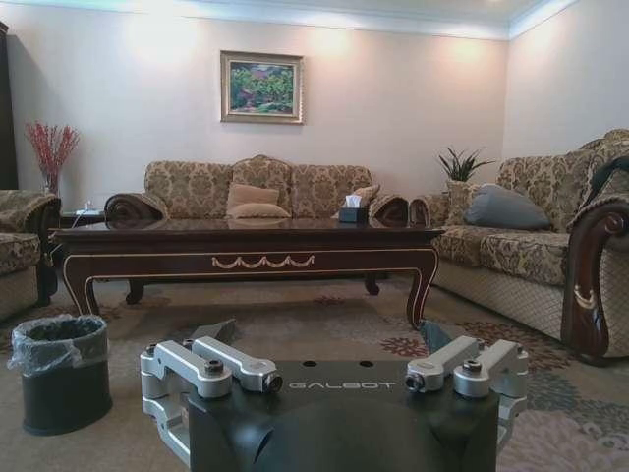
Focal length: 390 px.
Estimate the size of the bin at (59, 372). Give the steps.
Actual size ≈ 34.9 cm
Endpoints: (56, 317), (63, 433)
Size in the image = √((63 - 56)² + (433 - 317)²) = 116 px
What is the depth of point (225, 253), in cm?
171.3
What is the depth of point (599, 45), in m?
3.060
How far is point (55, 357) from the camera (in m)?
1.041
